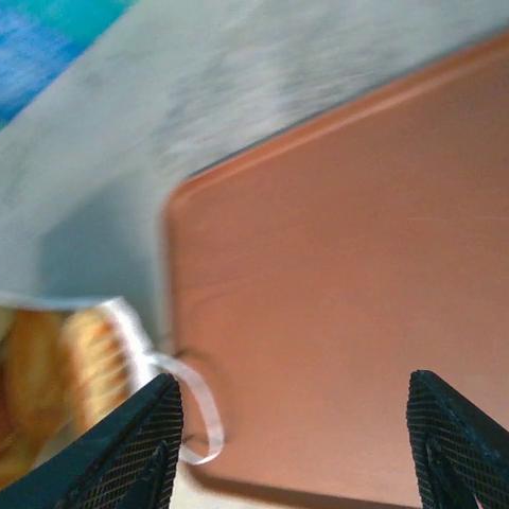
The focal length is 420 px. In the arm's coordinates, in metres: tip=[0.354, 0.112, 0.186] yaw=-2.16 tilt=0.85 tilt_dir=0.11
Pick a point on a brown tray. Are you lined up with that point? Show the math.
Brown tray: at (435, 227)
Where the gripper would land, going straight down: (479, 342)
Offset right in the picture: about -0.021 m
Offset up in the picture: about 0.068 m
Picture right, in the arm's axes = (cos(yaw), sin(yaw)) = (cos(-2.16), sin(-2.16)) = (-0.556, -0.831)
Picture up, in the arm's axes = (-sin(yaw), cos(yaw)) = (0.831, -0.556)
Move = offset right * picture right + offset up * picture up = -0.021 * (-0.556, -0.831) + 0.068 * (0.831, -0.556) = (0.068, -0.020) m
Goal = tip + move = (0.354, 0.112) + (0.068, -0.020) = (0.422, 0.092) m
Distance to move = sqrt(0.068^2 + (-0.020)^2) = 0.071 m
Lined up (within 0.02 m)? 0.071 >= 0.02, so no
